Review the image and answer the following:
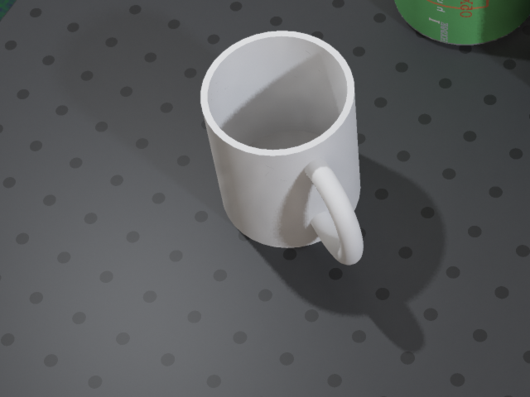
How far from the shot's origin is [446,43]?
0.70 m

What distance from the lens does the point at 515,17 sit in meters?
0.70

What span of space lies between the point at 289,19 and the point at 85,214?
151 millimetres

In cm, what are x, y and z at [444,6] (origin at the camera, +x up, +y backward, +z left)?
(9.3, -68.1, -8.7)

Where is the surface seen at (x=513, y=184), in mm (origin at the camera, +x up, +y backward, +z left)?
(6, -662, -117)

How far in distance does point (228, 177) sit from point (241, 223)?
0.04 m

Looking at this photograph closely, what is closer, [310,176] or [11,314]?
[310,176]

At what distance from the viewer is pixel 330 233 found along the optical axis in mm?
630

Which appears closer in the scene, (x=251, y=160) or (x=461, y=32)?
(x=251, y=160)

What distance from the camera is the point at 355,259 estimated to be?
23.83 inches

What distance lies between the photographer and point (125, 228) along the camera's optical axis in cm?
66.9

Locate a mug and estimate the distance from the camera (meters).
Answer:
(280, 113), 0.673 meters

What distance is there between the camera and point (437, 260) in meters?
0.65

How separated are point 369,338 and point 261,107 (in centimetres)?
12.3

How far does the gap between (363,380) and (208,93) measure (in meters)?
0.14

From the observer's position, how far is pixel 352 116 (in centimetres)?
60.6

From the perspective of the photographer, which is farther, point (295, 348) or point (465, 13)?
point (465, 13)

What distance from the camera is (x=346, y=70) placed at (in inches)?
24.00
